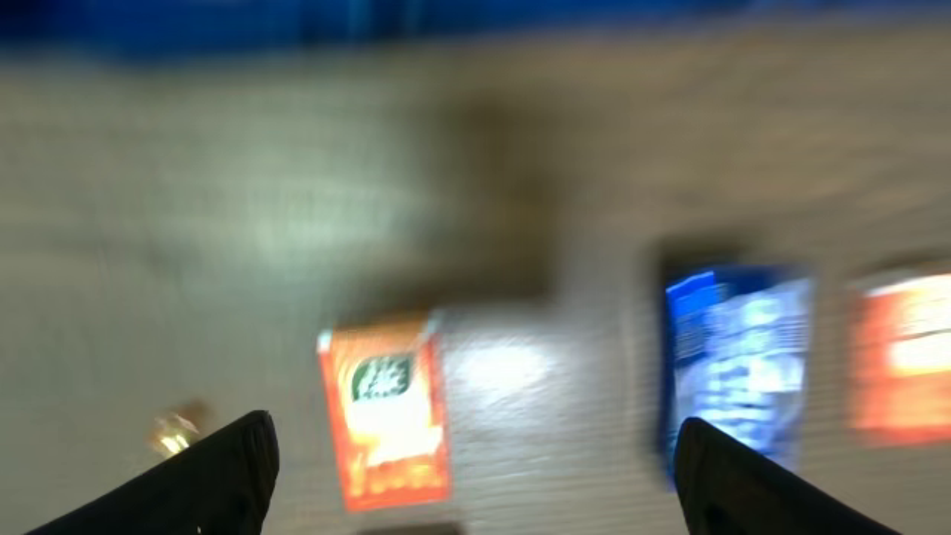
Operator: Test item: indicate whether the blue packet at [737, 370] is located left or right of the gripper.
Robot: Right.
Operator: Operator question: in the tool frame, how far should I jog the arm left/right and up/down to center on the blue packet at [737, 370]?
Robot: 0.085 m right / 0.024 m down.
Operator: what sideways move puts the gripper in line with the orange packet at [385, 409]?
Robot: 0.032 m left.
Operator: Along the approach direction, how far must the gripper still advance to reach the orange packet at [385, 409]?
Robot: About 0.058 m.
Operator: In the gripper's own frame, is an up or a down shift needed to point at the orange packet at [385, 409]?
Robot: Down.
